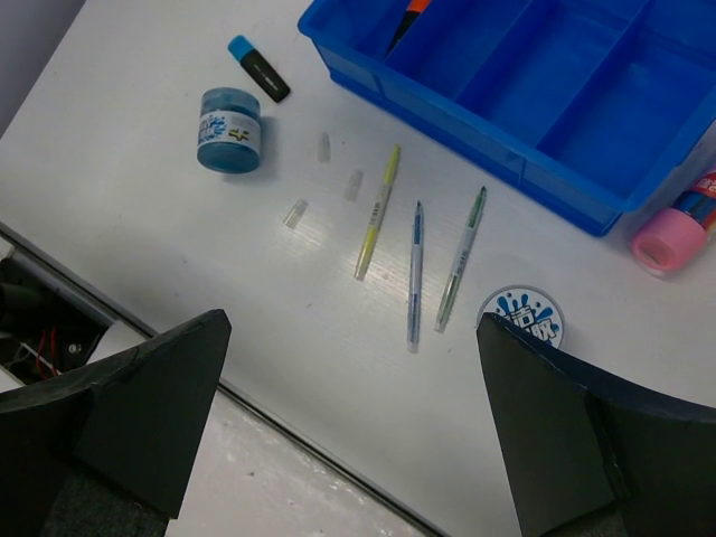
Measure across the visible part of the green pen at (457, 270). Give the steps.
True span: about 14.4 cm
Endpoints: (438, 331), (484, 187)
Span in pixels = sqrt((484 - 438)^2 + (331 - 187)^2) = 151 px
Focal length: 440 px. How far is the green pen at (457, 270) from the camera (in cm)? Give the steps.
Depth = focal length * true span / span in pixels = 440 * 14.4 / 151 = 42.0 cm
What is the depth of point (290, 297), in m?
0.451
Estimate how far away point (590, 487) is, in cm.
7.4
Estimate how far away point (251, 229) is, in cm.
48.1
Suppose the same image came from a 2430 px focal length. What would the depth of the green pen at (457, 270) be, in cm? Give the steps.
Depth = focal length * true span / span in pixels = 2430 * 14.4 / 151 = 231.7 cm
